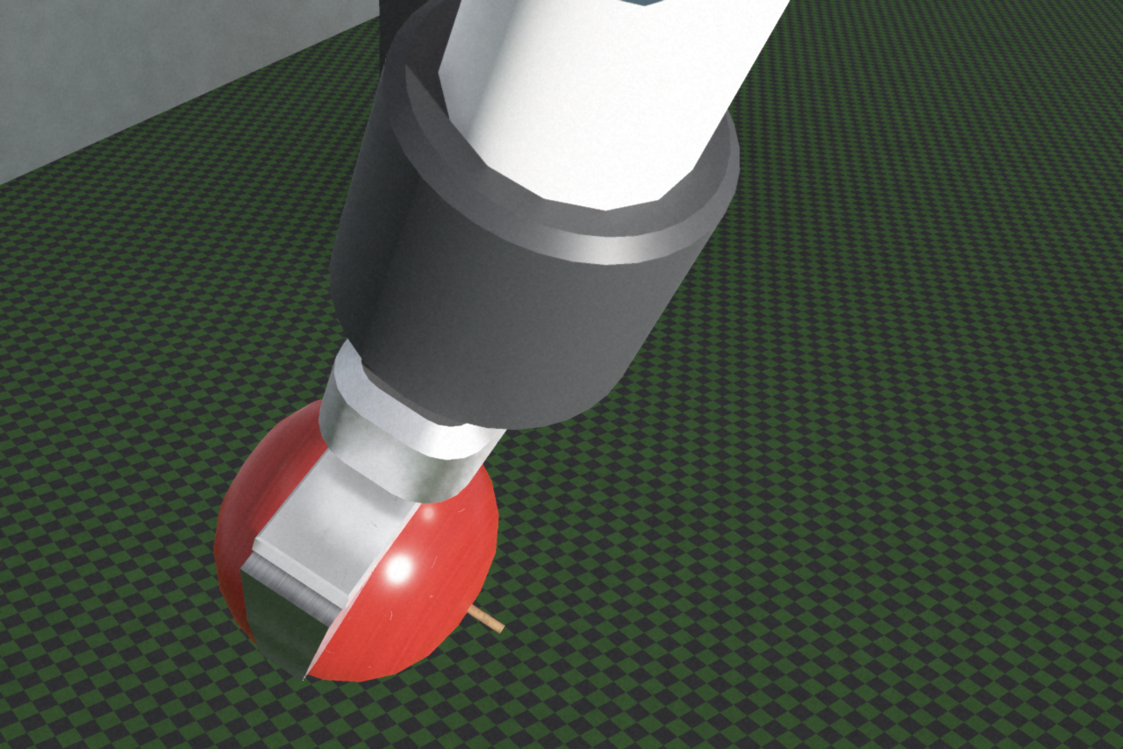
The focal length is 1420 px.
> How far back is the surface at column 771, row 146 relative to the surface at column 414, row 543, as seen by the camera? Tell me briefly.
Estimated 11.3 ft.
> What's the camera depth reading for the surface at column 684, row 284? Tell me briefly.
Maybe 9.9 ft.
> distance camera the surface at column 675, row 421
Tell me briefly.
That's 8.3 ft.
> What's the as-the-crow-flies distance from the surface at column 16, row 215 to the surface at column 675, row 421? Tell me briefly.
Best guess: 5.2 ft.
> Say how far the surface at column 684, row 284 is from the surface at column 414, row 543. Tell me briefly.
That's roughly 8.9 ft.
